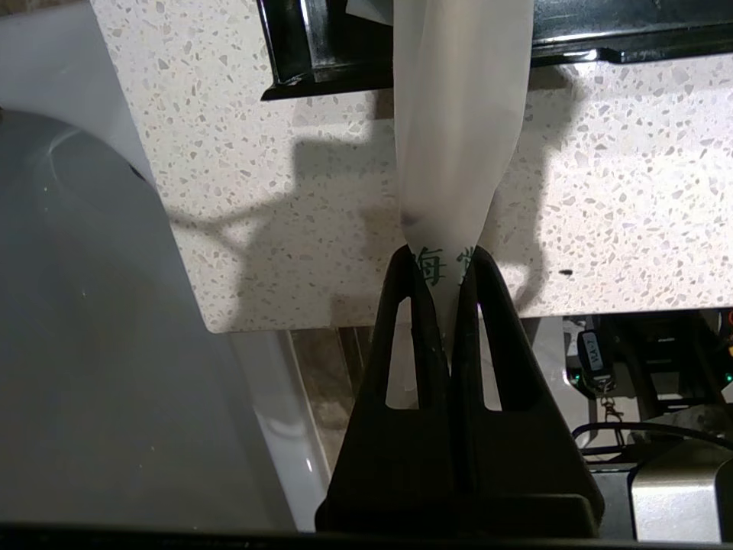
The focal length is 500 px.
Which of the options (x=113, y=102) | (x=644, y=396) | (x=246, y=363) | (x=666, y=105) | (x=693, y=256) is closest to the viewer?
(x=666, y=105)

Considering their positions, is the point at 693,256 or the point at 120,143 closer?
the point at 693,256

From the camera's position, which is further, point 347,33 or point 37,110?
point 37,110

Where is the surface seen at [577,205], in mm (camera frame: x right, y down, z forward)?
(103, -34, 235)

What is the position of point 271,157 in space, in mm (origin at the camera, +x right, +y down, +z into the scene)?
(-49, -60, 259)

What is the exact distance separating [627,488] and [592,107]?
10.20 inches

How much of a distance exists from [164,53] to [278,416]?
1.718 feet

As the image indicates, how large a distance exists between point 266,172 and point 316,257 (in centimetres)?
5.3

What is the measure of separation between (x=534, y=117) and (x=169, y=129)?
0.183m

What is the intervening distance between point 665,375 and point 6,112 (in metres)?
1.065

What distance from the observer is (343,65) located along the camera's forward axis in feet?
0.728

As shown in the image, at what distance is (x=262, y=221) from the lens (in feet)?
0.904

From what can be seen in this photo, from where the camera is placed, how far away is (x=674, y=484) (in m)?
0.313

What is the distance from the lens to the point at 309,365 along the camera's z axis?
66.5cm

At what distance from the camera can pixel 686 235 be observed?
0.229m

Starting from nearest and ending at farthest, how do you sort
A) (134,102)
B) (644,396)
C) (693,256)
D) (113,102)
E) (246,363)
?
(693,256) < (134,102) < (113,102) < (246,363) < (644,396)

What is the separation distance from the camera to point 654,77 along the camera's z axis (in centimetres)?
20.4

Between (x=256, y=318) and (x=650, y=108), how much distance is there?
9.28 inches

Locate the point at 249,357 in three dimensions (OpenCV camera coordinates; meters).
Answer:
(-0.151, 0.107, 0.648)

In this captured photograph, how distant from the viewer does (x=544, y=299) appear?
0.260 meters

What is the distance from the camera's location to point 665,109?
0.684 feet

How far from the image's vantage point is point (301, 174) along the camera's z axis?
25.9 centimetres
